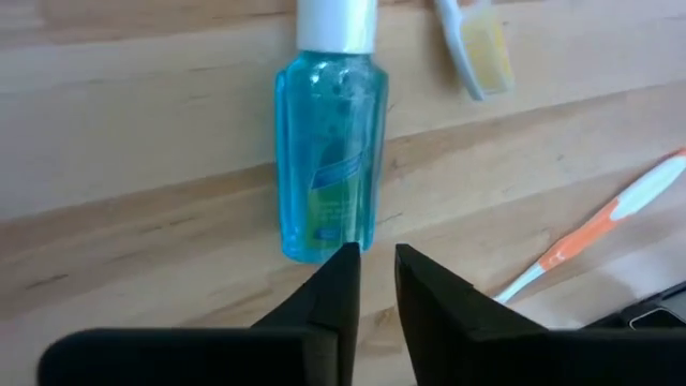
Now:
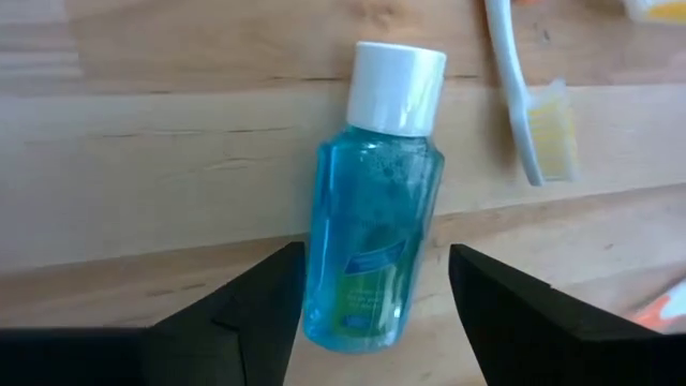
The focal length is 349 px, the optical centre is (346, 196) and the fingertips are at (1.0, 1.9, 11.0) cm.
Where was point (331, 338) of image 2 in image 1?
[308, 252]
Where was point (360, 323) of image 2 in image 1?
[331, 234]
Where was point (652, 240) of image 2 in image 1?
[598, 149]
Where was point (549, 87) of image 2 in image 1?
[477, 5]
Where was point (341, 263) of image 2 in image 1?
[307, 180]
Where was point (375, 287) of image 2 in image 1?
[340, 198]
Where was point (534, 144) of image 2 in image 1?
[469, 59]
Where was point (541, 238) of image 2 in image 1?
[496, 153]
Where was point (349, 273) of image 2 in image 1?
[315, 188]
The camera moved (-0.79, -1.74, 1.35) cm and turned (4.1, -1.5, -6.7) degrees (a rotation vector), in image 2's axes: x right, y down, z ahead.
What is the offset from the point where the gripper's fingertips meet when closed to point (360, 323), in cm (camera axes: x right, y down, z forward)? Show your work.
In image 1: (331, 234)
Lens distortion: small
Corrected for the turn = (331, 234) rotated by (-4.1, 1.5, 6.7) degrees = (334, 258)
Disparity in y = 258 - 323 = -65 px
Pixels from centre = 258 - 196 = 62 px
Depth = (focal length * move down - pixels from centre * move ahead) / disparity = (349 * (-1.74) - 62 * 1.35) / (-65) = (-607.26 - 83.7) / (-65) = -690.96 / (-65) = 10.6 cm
Right of the camera = (x - centre x) * depth / focal length = (360 - 346) * 10.6 / 349 = 0.4 cm
Down from the camera = (y - centre y) * depth / focal length = (323 - 196) * 10.6 / 349 = 3.9 cm
Offset = (right, down, depth) - fingertips = (0.4, 3.9, 10.6) - (1.0, 1.9, 11.0) = (-0.6, 2.0, -0.4) cm
Between the fingers? maybe
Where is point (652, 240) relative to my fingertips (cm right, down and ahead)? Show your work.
In image 1: (598, 149)
Lens distortion: small
Corrected for the turn = (598, 149) rotated by (-4.1, 1.5, 6.7) degrees = (613, 204)
Disparity in x = 613 - 652 = -39 px
Pixels from centre = 613 - 346 = 267 px
Depth = (focal length * move right - pixels from centre * move ahead) / disparity = (349 * (-0.79) - 267 * 1.35) / (-39) = (-275.71 - 360.45) / (-39) = -636.16 / (-39) = 16.3 cm
Right of the camera: about 14.5 cm
Down from the camera: about 2.1 cm
Offset = (right, down, depth) - fingertips = (14.5, 2.1, 16.3) - (1.0, 1.9, 11.0) = (13.5, 0.2, 5.3) cm
Between the fingers? no
